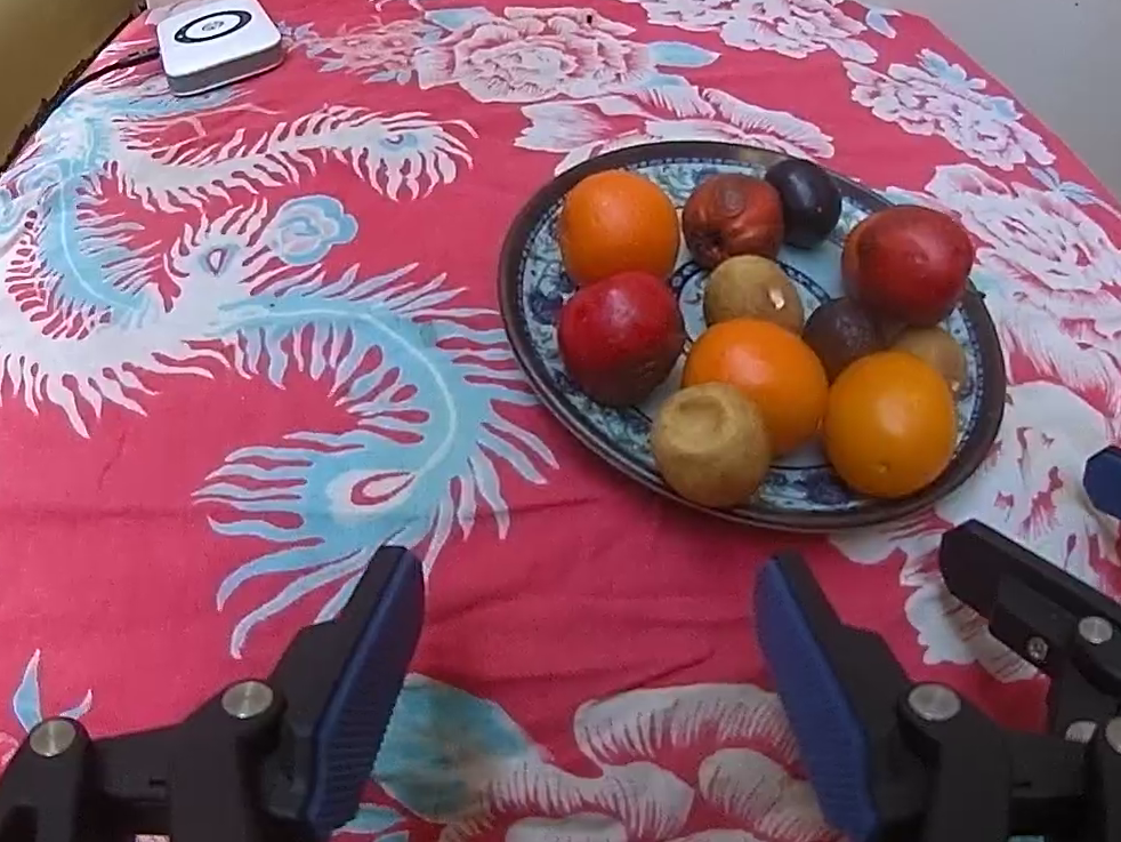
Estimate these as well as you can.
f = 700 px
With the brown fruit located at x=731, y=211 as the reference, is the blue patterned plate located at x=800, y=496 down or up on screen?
Down.
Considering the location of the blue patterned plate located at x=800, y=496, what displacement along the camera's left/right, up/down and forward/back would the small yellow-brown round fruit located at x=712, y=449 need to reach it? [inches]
1.0 inches right, then 0.5 inches down, then 1.0 inches forward.
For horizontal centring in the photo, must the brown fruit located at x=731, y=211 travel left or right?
Left.
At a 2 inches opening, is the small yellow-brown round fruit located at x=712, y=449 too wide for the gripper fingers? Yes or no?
No.
